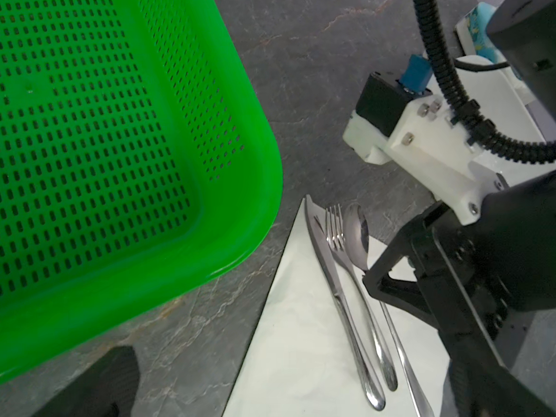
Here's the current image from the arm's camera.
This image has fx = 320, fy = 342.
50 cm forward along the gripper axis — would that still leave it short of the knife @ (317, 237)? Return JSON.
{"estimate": false}
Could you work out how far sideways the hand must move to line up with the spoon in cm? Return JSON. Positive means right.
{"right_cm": 7.7}
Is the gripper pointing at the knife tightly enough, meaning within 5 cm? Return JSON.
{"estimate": false}
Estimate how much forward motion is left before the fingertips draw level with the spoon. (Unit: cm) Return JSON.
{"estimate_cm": 22.4}
